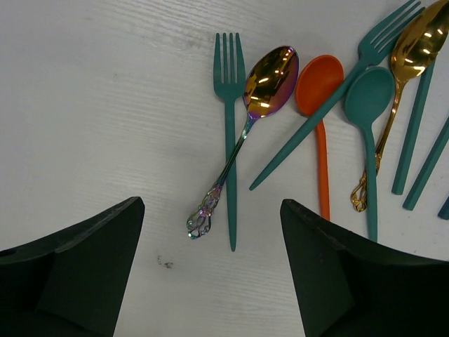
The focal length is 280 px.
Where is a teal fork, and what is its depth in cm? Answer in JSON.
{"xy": [229, 80], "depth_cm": 19.6}
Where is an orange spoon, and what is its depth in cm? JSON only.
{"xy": [321, 76], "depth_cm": 19.4}
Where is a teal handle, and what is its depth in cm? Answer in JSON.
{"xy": [426, 77], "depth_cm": 21.1}
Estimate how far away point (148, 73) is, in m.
0.200
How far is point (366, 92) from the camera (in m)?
0.203
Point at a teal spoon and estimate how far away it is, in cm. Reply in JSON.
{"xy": [372, 91], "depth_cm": 20.3}
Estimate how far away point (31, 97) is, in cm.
19.9
